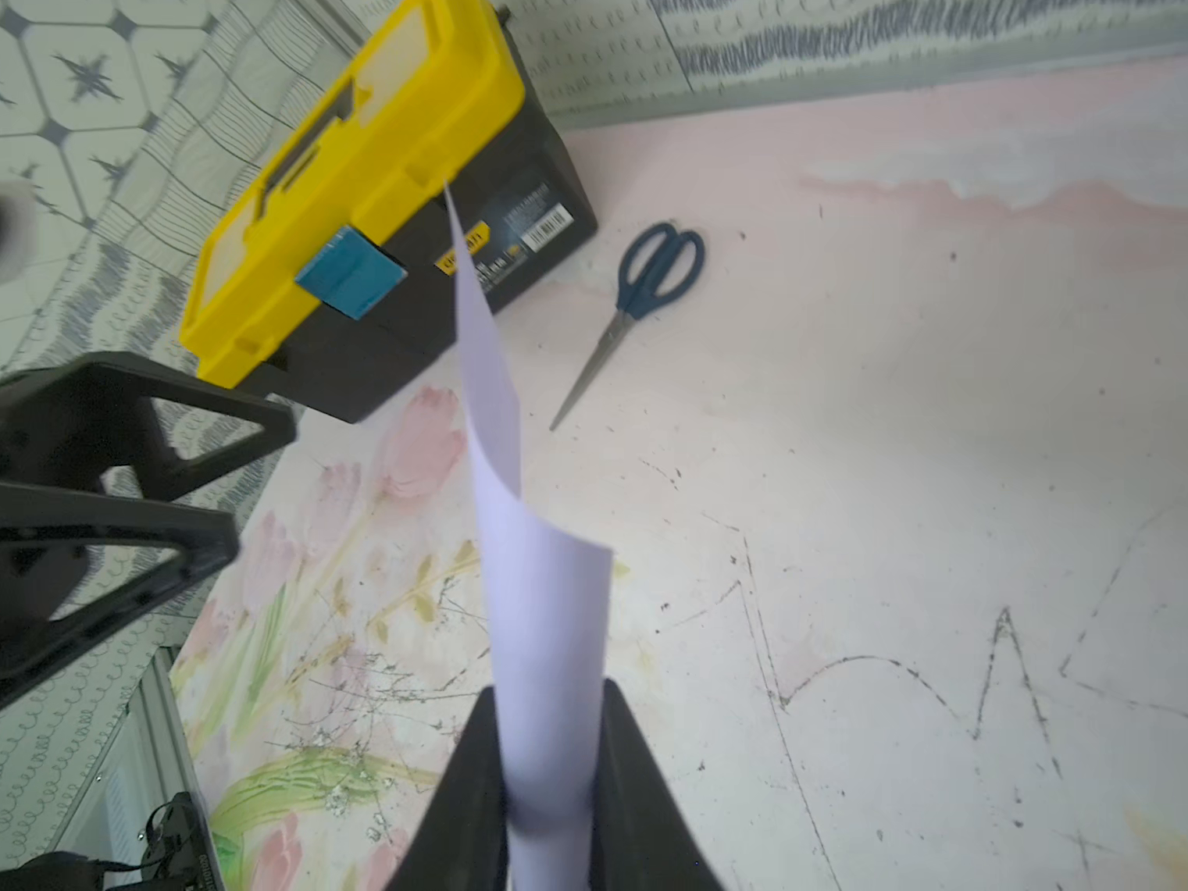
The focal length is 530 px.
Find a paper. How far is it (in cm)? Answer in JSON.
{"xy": [530, 554], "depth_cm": 5.7}
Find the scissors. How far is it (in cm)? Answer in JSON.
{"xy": [640, 297], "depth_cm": 38.6}
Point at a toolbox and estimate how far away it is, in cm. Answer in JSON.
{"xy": [322, 303], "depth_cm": 42.3}
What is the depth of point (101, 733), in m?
0.644
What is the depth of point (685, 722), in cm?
27.4
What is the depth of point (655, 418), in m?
0.352
